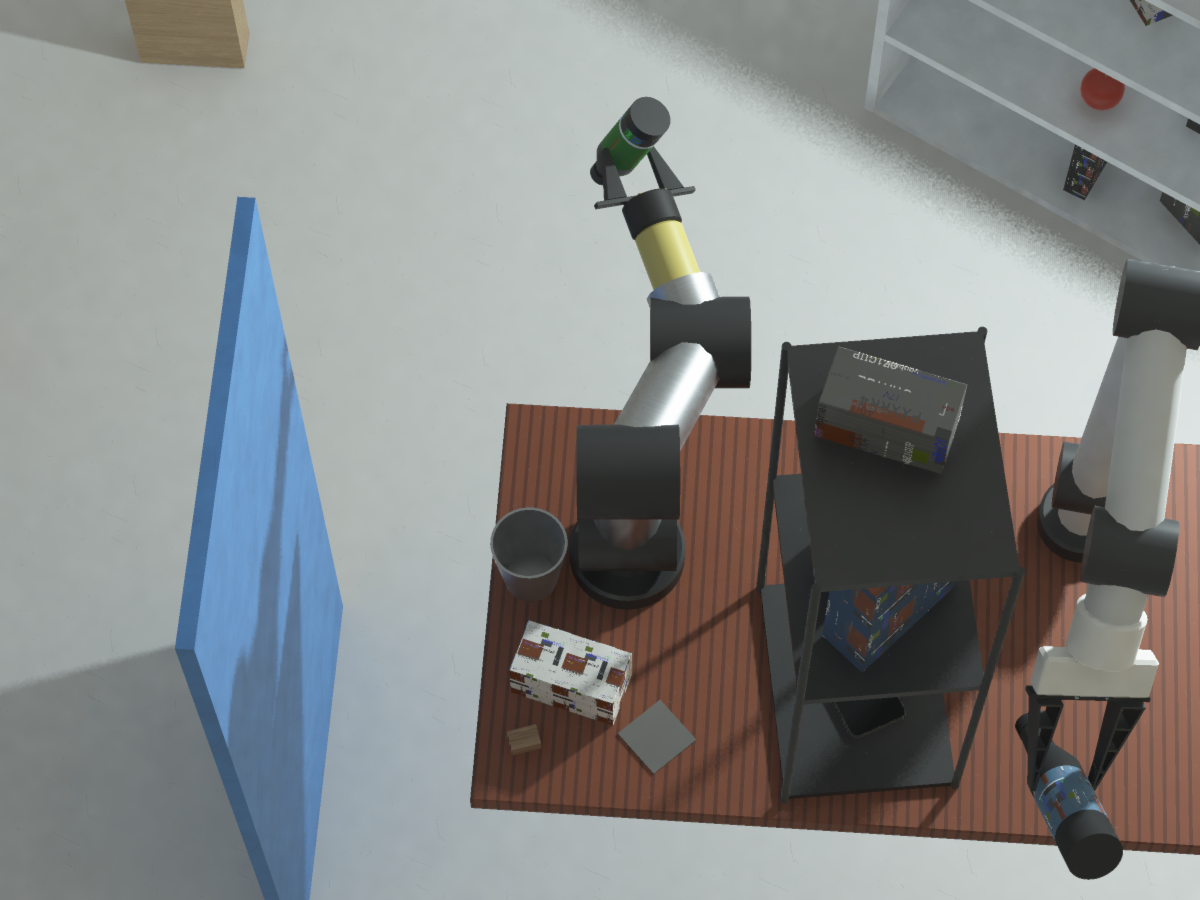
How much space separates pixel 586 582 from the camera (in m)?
3.585

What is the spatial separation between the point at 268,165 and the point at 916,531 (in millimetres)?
1998

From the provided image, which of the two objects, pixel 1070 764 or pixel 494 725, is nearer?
pixel 1070 764

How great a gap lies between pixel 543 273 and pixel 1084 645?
170.2cm

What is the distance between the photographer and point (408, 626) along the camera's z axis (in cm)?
437.4

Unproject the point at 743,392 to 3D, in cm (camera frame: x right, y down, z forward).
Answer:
(21.4, -8.6, 453.2)

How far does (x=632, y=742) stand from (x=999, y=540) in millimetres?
721

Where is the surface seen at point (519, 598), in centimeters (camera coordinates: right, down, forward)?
(-9.5, 17.6, 360.7)

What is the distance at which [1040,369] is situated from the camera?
4.546 m

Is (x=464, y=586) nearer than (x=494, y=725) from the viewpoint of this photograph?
No

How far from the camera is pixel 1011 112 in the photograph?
471.8 cm

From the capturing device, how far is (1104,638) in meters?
3.074

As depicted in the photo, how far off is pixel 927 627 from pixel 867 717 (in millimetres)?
304

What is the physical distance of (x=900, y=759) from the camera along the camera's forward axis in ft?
11.518

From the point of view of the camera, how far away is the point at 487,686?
11.696 feet

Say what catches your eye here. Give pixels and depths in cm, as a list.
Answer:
- box (889, 410): 292.9 cm
- block (524, 739): 351.8 cm

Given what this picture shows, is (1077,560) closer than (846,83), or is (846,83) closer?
(1077,560)

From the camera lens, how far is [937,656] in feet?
10.610
